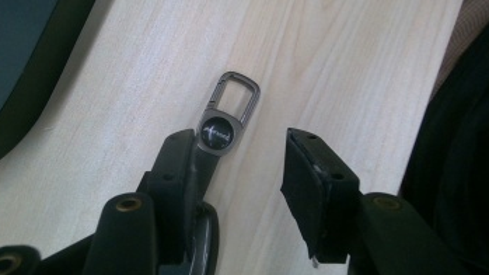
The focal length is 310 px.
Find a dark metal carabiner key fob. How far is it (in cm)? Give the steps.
Pixel: (220, 128)
Edges: (207, 152), (245, 77)
Size in pixels = sqrt((245 - 207)^2 + (152 - 77)^2) = 84 px
Actual size ≈ 4.3 cm
Depth = focal length * actual size / size in pixels = 310 * 4.3 / 84 = 15.9 cm
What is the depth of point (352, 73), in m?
0.16
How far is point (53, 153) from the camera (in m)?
0.15
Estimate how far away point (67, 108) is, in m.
0.15
